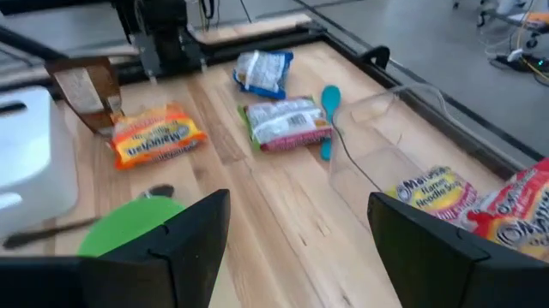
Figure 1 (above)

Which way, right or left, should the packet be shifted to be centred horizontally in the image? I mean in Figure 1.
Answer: right
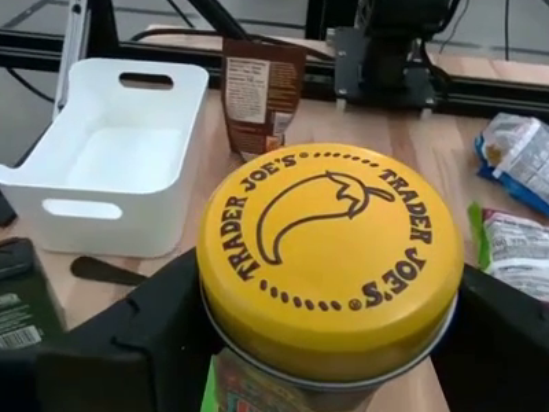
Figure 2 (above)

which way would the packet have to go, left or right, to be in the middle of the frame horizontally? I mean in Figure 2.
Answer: left
